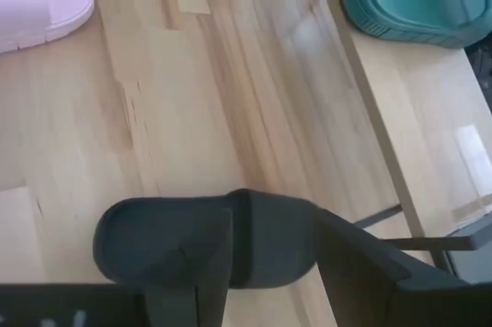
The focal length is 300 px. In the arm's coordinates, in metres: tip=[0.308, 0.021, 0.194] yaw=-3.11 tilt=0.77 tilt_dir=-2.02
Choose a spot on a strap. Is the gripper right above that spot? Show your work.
Strap: at (269, 242)
Where the gripper would land: (174, 245)
Error right in the picture ~ 0.074 m
Error up in the picture ~ 0.001 m
Picture right, in the arm's axes = (cos(yaw), sin(yaw)) = (cos(-3.11), sin(-3.11)) = (-1.000, -0.032)
Picture up, in the arm's axes = (-sin(yaw), cos(yaw)) = (0.032, -1.000)
Move = error right * picture right + error up * picture up = 0.074 * (-1.000, -0.032) + 0.001 * (0.032, -1.000) = (-0.074, -0.003) m
New position = tip + move = (0.308, 0.021) + (-0.074, -0.003) = (0.234, 0.018) m
Length of the move = sqrt((-0.074)**2 + (-0.003)**2) = 0.074 m
Lined up (within 0.02 m)? 0.074 >= 0.02, so no
